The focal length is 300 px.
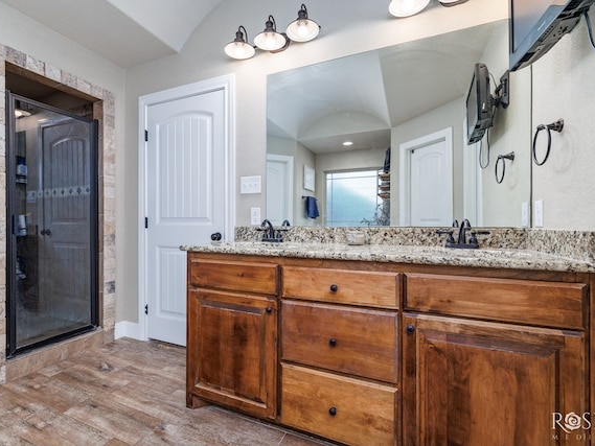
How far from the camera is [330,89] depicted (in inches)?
79.4

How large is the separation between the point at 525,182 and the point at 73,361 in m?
3.17

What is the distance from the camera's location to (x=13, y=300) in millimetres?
1958

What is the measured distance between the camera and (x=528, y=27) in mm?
1080

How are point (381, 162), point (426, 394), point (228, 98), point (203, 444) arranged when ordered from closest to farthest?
1. point (426, 394)
2. point (203, 444)
3. point (381, 162)
4. point (228, 98)

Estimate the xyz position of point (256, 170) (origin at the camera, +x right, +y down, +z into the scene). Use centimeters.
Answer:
(-31, -39, 221)

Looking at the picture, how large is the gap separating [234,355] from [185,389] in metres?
0.60

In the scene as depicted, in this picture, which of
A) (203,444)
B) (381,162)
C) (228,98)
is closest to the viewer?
(203,444)

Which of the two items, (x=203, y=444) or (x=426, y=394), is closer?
(x=426, y=394)

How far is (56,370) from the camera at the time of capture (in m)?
2.06

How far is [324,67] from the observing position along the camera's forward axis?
6.65ft

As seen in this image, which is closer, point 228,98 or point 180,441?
point 180,441

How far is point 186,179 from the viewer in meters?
2.44

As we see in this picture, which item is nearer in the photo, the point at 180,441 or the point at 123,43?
the point at 180,441

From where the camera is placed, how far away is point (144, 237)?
262 centimetres

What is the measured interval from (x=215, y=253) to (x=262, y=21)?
1782mm

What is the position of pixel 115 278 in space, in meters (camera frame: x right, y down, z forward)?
(-1.66, 0.50, 2.65)

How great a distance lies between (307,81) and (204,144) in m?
0.95

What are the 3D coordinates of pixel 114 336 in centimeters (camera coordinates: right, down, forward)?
(-164, 102, 261)

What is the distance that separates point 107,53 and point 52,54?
413 mm

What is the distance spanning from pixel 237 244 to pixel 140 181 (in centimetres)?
149

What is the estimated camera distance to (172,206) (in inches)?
99.0

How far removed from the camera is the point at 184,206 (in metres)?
2.46
